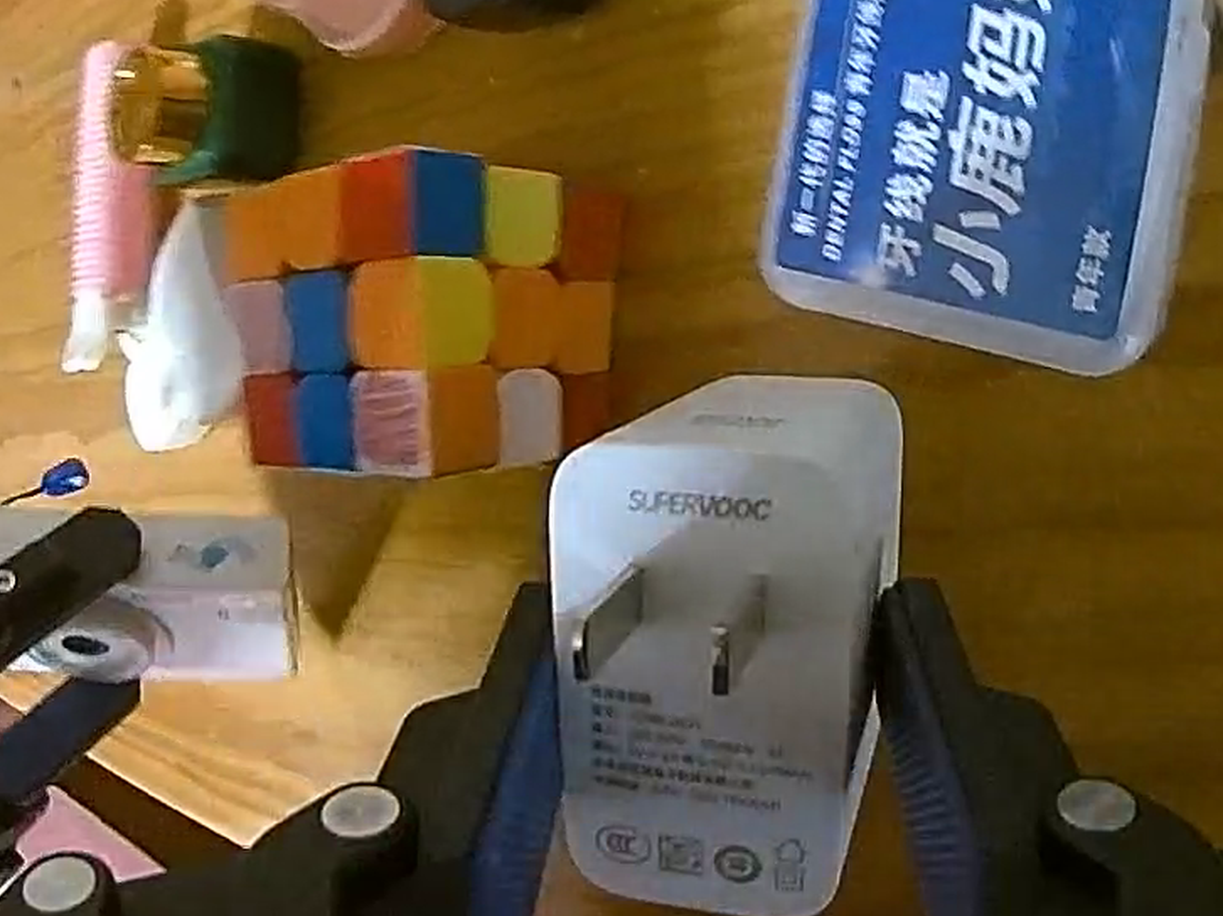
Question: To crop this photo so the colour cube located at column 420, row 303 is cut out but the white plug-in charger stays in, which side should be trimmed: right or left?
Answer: Left

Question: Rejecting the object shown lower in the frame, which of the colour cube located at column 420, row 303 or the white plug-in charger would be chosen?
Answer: The colour cube

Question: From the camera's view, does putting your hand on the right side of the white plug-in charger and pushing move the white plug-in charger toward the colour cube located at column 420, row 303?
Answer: Yes

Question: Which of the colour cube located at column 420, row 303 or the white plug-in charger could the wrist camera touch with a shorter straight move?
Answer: The white plug-in charger

